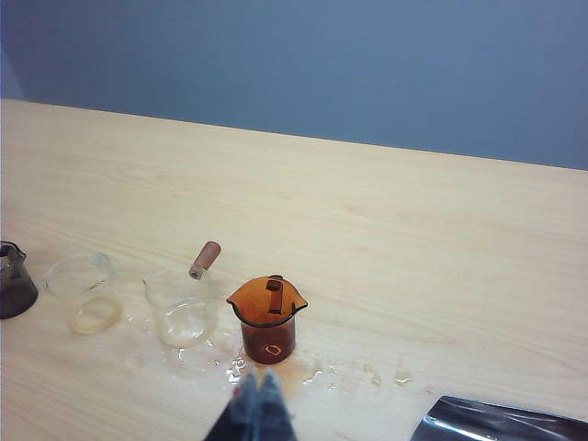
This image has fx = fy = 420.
(1) Grasp planning: width of the amber measuring cup located at (266, 303)?
Solution: ~6.1 cm
(2) Could you estimate how far the amber measuring cup located at (266, 303) is from the camera?
Solution: ~39.6 cm
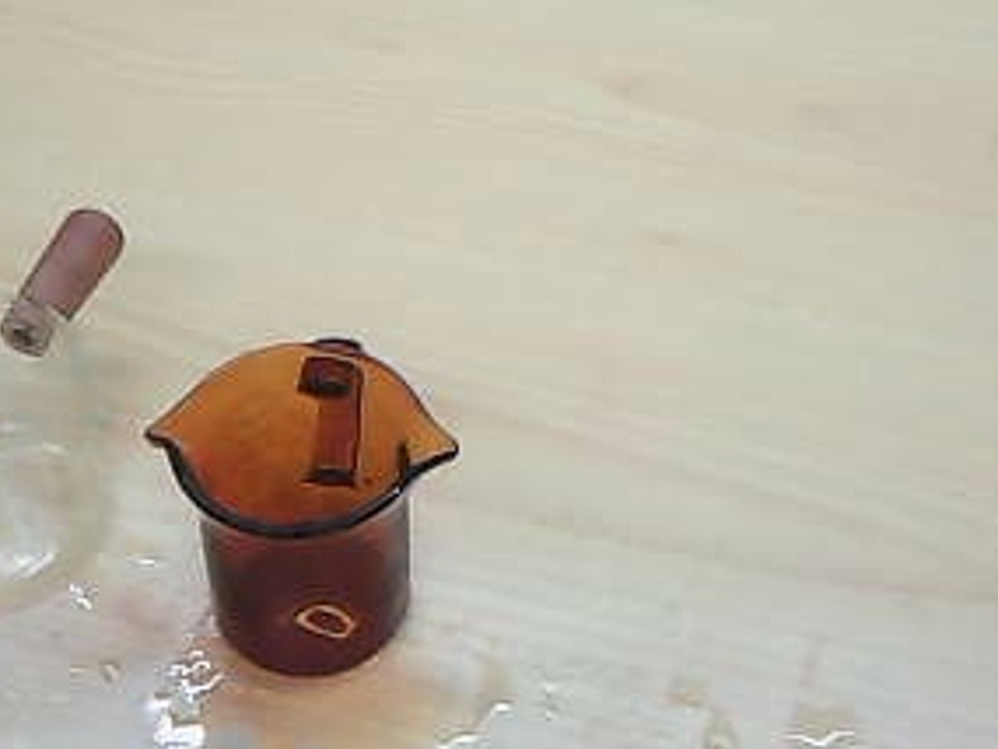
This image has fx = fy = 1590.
(3) Could you estimate how far the amber measuring cup located at (302, 442) is from the camera?
Solution: ~39.1 cm
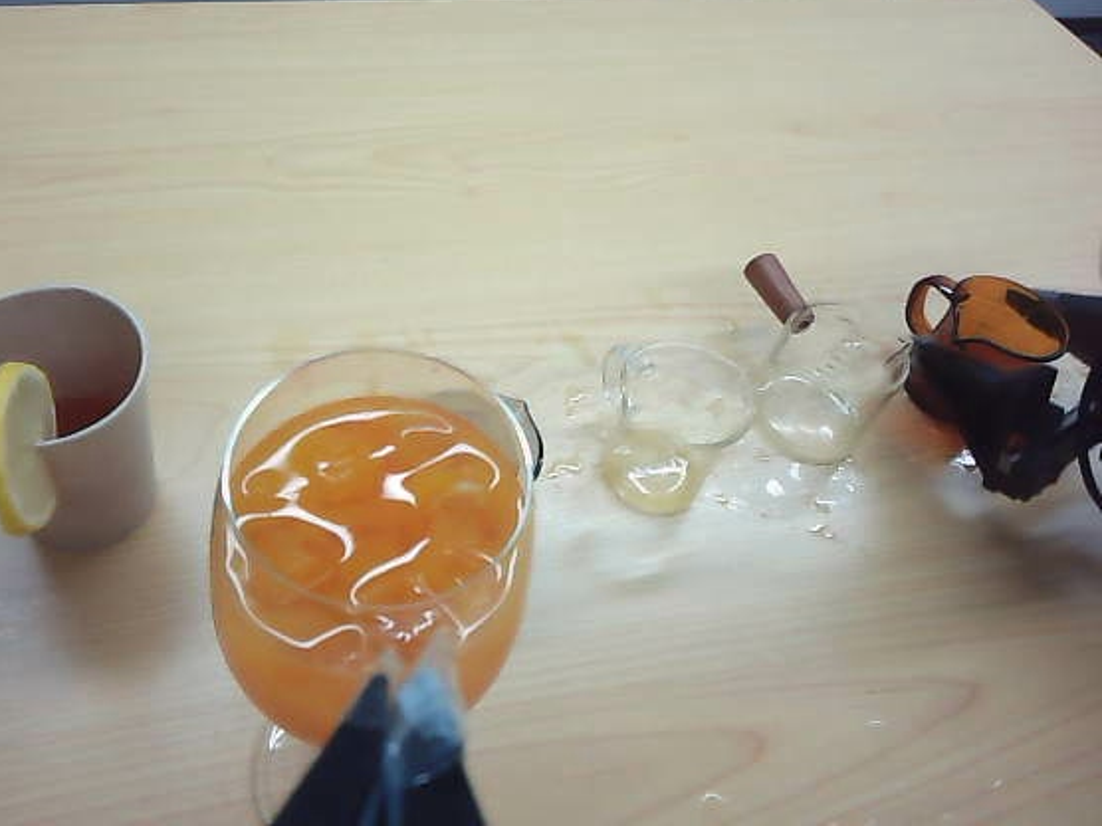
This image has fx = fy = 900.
(4) Could you estimate how far the cup located at (680, 399) is from the camera?
Solution: ~47.3 cm
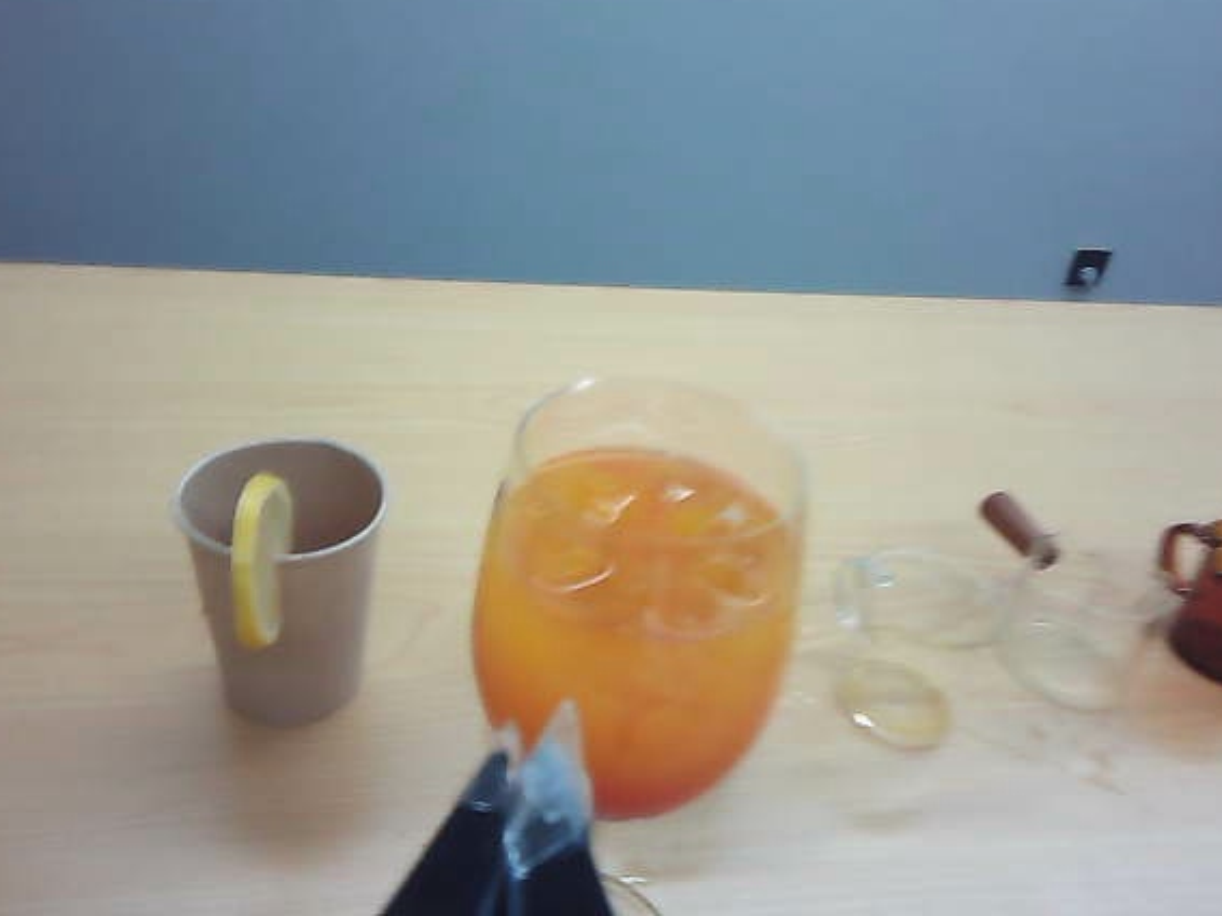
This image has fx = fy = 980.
(5) Could you estimate how far the lemon slice located at (261, 529) is from the camera?
Solution: ~31.2 cm
